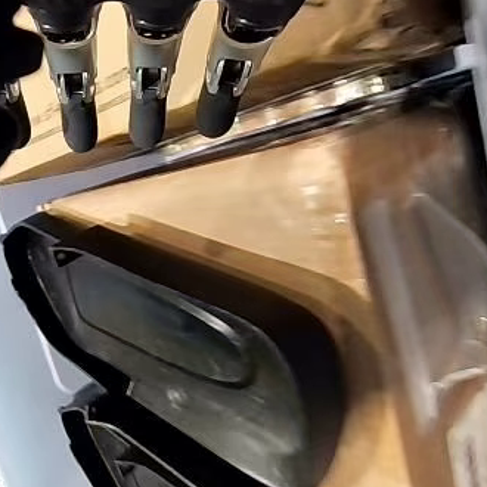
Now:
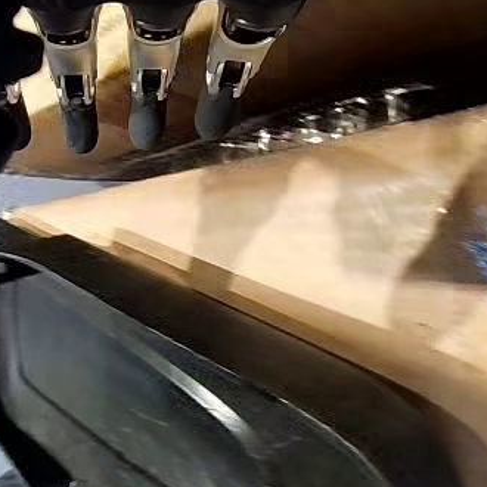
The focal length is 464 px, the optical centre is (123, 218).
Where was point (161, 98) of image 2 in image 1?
on the gripper
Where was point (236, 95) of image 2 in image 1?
on the gripper
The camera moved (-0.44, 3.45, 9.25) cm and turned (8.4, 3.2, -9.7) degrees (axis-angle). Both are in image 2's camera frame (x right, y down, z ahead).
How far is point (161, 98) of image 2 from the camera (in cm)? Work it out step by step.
Match in image 1: it moves with the camera, so can't triangulate
Depth by eye ≈ 15.6 cm
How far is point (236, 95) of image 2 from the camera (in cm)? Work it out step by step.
Match in image 1: it moves with the camera, so can't triangulate
Depth by eye ≈ 14.4 cm
